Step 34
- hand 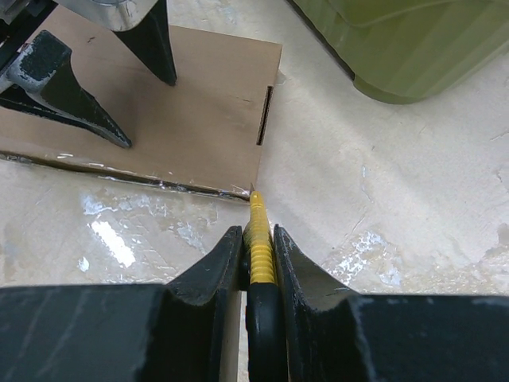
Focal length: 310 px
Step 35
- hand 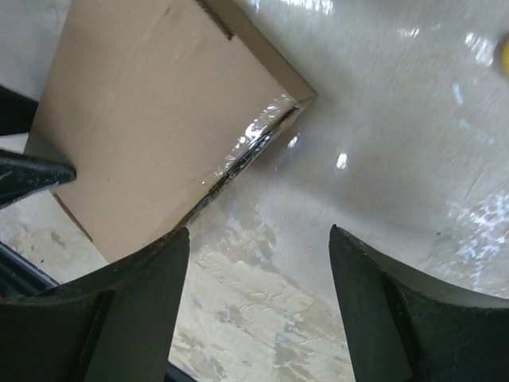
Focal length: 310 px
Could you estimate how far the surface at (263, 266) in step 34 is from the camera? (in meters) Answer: 0.107m.
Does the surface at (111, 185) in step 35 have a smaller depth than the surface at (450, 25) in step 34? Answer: No.
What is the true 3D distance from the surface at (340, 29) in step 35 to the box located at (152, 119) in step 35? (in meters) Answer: 0.108m.
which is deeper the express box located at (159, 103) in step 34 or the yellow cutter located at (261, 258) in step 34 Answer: The express box.
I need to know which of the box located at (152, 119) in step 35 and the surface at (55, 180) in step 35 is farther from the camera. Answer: The surface at (55, 180) in step 35.
